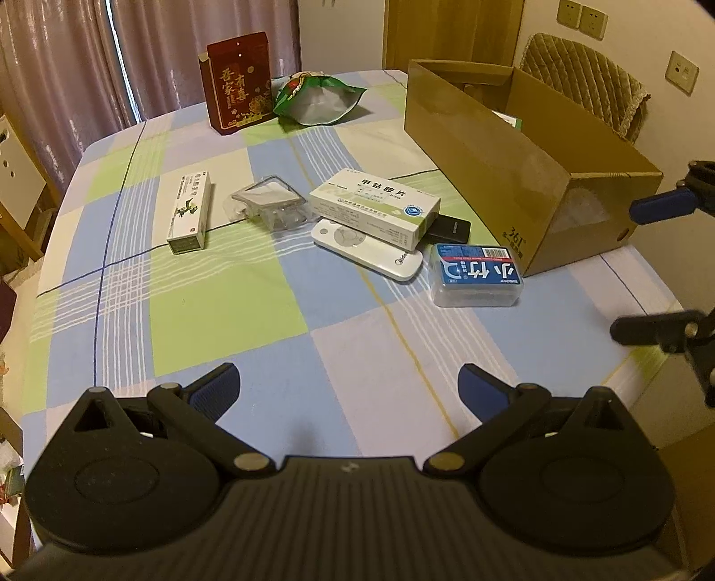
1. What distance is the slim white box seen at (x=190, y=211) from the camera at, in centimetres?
about 33.1 centimetres
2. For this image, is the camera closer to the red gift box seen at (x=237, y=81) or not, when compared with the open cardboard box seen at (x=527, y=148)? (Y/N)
N
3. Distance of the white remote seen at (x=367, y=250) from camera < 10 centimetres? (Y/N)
N
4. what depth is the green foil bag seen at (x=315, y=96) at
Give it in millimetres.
about 461 millimetres
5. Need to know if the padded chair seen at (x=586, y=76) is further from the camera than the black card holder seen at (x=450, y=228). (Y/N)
Y
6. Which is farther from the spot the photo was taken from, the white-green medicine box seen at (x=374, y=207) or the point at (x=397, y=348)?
the white-green medicine box seen at (x=374, y=207)
